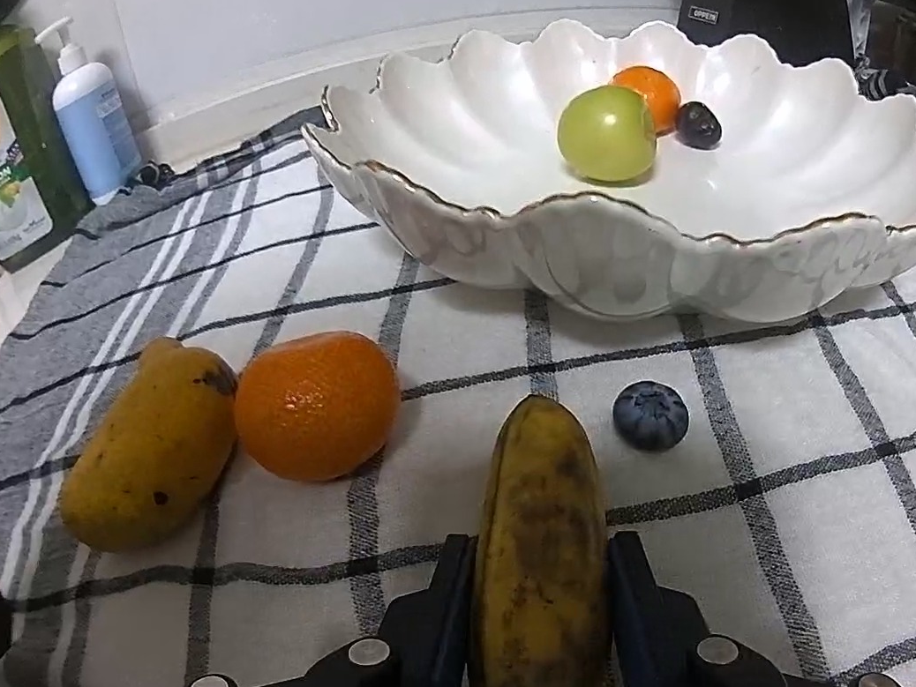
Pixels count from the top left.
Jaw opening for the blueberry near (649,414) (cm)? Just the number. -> 2.2
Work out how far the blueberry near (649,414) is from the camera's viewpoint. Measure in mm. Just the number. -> 148
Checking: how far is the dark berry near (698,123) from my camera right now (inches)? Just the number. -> 10.7
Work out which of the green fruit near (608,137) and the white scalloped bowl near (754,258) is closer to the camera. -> white scalloped bowl
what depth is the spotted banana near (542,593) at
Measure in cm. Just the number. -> 9.9
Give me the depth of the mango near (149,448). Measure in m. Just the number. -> 0.123
